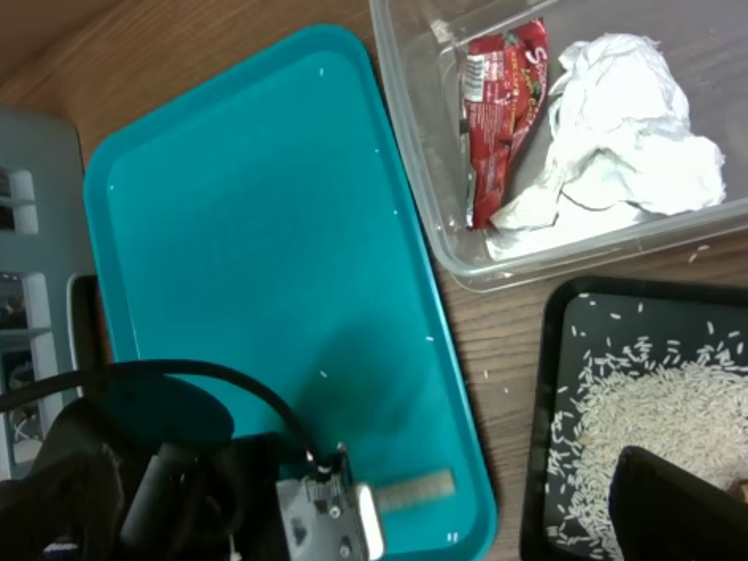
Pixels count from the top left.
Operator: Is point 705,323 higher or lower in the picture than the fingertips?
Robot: Higher
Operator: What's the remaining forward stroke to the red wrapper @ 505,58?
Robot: 29.1 centimetres
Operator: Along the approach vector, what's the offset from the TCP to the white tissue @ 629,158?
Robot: 22.8 centimetres
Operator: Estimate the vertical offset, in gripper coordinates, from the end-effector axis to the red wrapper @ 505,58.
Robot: 6.6 centimetres up
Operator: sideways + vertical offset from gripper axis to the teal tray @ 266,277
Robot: 8.1 centimetres left; 9.8 centimetres down
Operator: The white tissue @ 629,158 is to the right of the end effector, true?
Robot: Yes
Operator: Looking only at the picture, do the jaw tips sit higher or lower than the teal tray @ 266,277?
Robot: Lower
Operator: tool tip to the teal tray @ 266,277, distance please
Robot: 33.8 centimetres
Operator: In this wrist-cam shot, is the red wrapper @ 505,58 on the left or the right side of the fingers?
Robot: Right
